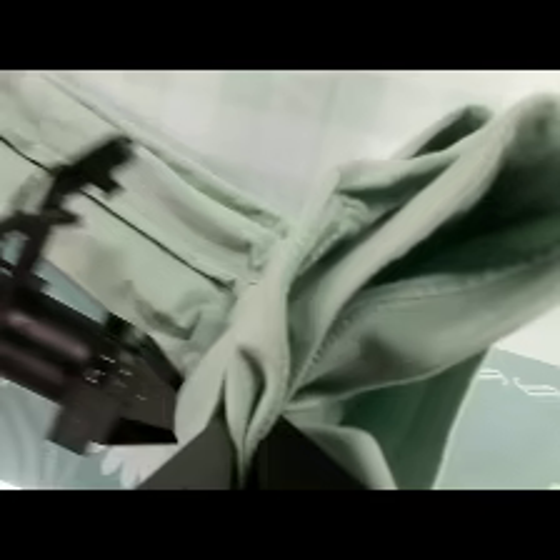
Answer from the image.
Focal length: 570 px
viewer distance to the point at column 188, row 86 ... 44.8 centimetres
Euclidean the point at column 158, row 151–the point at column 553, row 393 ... 33.5 centimetres
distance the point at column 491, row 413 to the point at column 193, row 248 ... 23.9 centimetres
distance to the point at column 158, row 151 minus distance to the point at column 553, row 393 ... 6.3 centimetres
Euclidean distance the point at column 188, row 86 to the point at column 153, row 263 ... 14.7 centimetres
